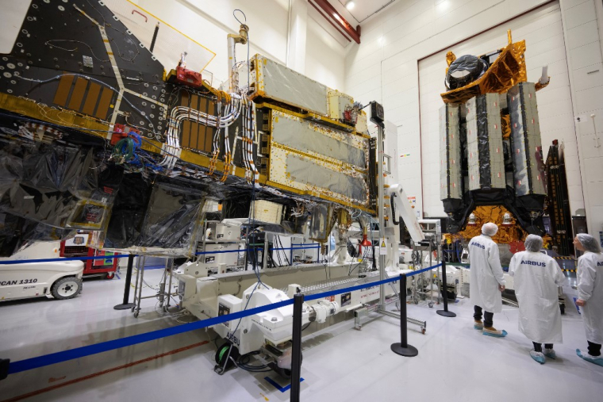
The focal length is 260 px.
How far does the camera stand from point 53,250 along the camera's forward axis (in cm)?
508

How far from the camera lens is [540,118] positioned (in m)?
6.98

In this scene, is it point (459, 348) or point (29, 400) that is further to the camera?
point (459, 348)

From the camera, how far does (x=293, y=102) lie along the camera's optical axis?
3359mm

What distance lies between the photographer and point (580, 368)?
295cm

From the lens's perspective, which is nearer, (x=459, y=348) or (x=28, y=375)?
(x=28, y=375)

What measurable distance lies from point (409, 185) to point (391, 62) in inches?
204

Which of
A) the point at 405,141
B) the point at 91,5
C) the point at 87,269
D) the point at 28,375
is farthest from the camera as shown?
the point at 405,141

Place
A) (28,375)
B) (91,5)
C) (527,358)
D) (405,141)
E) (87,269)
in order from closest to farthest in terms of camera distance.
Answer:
(91,5) < (28,375) < (527,358) < (87,269) < (405,141)

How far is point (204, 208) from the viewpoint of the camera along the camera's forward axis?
347cm

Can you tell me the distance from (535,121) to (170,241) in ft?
23.0

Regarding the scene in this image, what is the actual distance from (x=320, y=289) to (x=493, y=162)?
4.55 m

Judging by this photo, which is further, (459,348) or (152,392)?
(459,348)

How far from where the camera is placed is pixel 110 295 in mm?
5141

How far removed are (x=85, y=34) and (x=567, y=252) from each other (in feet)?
27.5

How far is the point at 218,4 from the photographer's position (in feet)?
26.2

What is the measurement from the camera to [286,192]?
331 cm

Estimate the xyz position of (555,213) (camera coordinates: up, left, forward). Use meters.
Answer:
(-0.28, -5.62, 5.75)

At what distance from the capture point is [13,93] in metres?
1.75

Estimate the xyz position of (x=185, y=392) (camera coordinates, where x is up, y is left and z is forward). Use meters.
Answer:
(-1.72, 1.04, 2.33)

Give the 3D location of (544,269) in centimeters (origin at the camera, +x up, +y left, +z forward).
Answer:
(-87, -310, 331)

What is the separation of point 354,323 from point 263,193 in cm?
251

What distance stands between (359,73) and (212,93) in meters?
10.7
